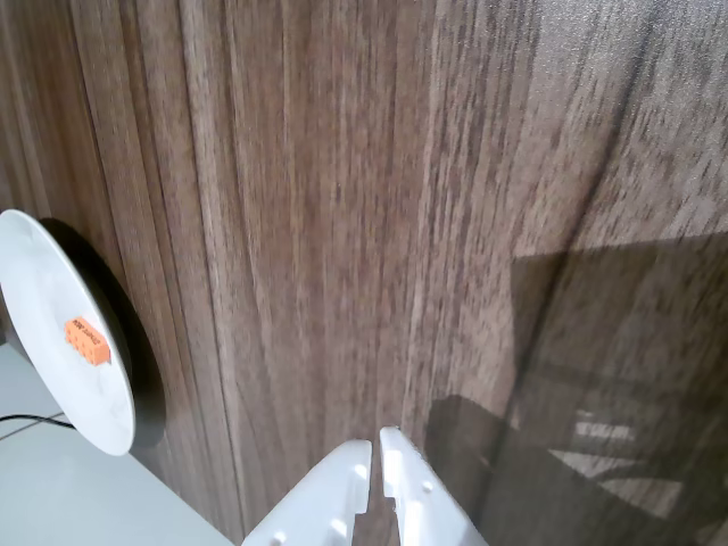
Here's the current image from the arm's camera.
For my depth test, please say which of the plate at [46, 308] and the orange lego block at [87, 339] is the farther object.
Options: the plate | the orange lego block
the plate

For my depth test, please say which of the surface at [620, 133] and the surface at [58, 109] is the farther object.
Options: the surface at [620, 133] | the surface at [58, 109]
the surface at [58, 109]

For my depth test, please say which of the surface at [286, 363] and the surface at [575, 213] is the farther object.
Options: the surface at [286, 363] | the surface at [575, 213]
the surface at [286, 363]

